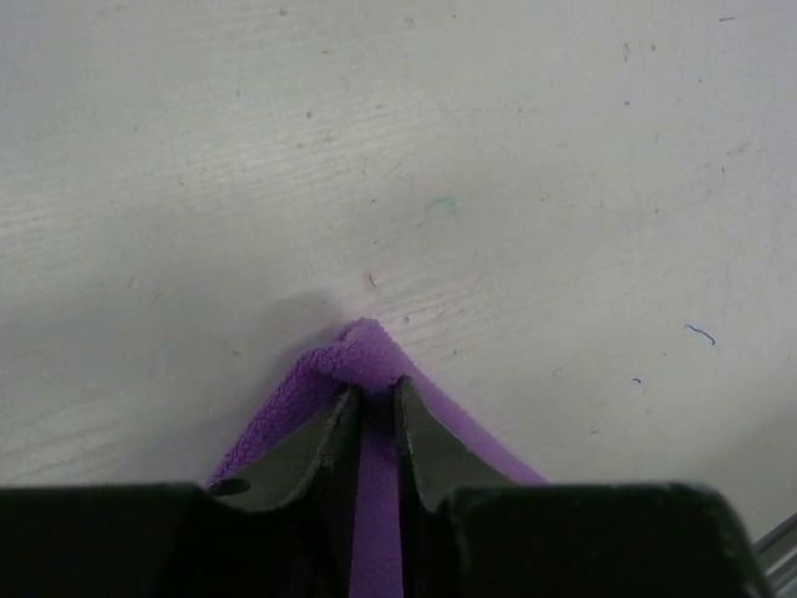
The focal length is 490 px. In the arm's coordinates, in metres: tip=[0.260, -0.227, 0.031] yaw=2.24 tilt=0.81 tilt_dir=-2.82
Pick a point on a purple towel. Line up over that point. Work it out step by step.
Purple towel: pixel (364, 358)
Going straight down, the gripper lands at: (377, 381)
Offset right in the image ~ -0.004 m
Offset up in the image ~ 0.007 m
Image right, in the arm's axes = (cos(yaw), sin(yaw)) = (cos(2.24), sin(2.24)) = (-0.620, 0.784)
Image up, in the arm's axes = (-sin(yaw), cos(yaw)) = (-0.784, -0.620)
Move = offset right * image right + offset up * image up = -0.004 * (-0.620, 0.784) + 0.007 * (-0.784, -0.620) = (-0.003, -0.007) m
Goal = tip + move = (0.260, -0.227) + (-0.003, -0.007) = (0.257, -0.234) m
Distance to move = sqrt((-0.003)**2 + (-0.007)**2) = 0.008 m
Lined up to begin with (within 0.02 m)? 0.008 < 0.02, so yes
